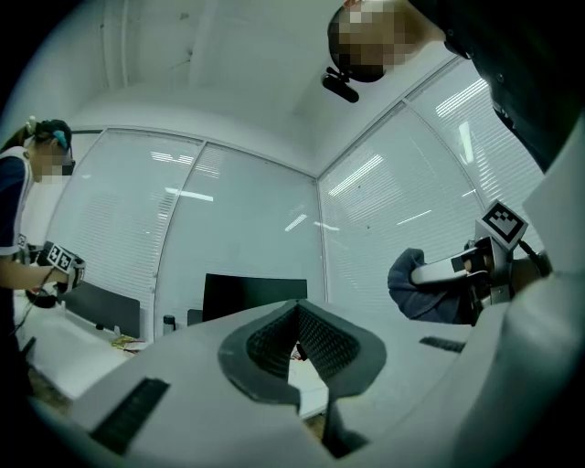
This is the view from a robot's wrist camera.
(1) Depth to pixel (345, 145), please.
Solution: 1172 millimeters
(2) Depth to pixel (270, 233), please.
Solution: 1093 millimeters
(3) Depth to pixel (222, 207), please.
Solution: 964 millimeters
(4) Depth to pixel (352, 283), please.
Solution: 945 millimeters
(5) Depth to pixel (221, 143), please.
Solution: 1074 millimeters
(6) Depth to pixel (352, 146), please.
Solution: 1104 millimeters
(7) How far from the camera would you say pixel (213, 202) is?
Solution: 941 millimeters
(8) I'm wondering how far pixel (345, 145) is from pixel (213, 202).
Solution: 1291 millimeters
